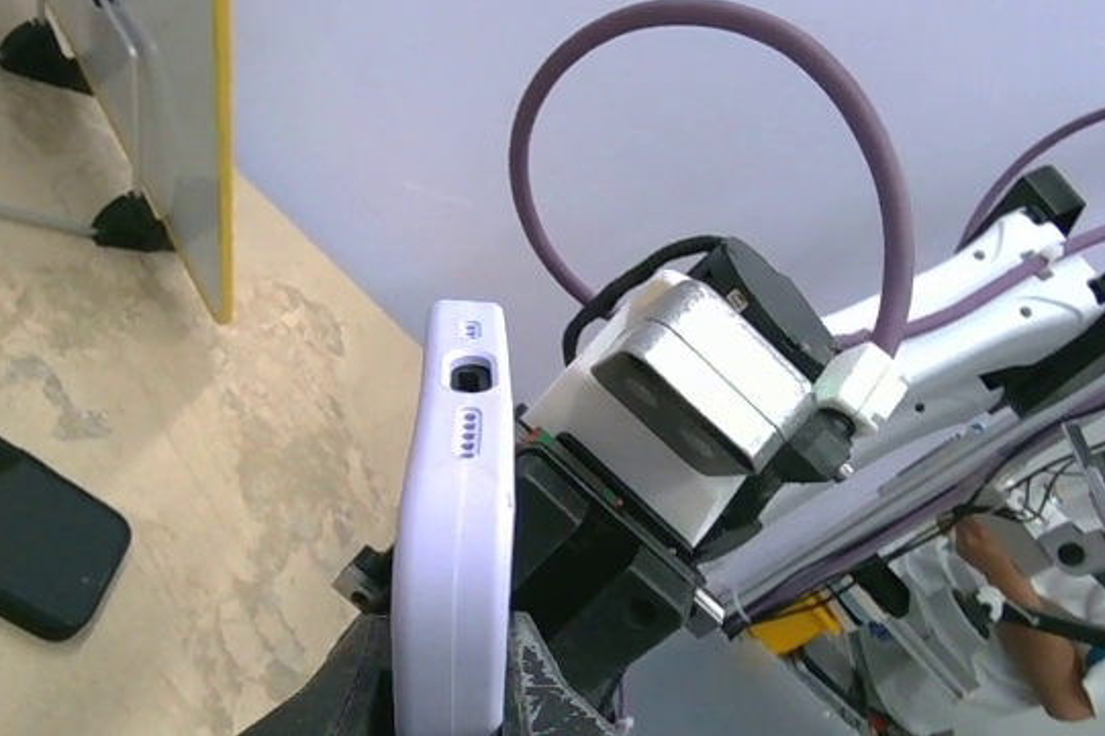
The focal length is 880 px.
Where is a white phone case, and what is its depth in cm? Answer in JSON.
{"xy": [456, 495], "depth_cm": 9.4}
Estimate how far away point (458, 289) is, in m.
0.781
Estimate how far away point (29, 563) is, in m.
0.368
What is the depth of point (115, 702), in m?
0.372
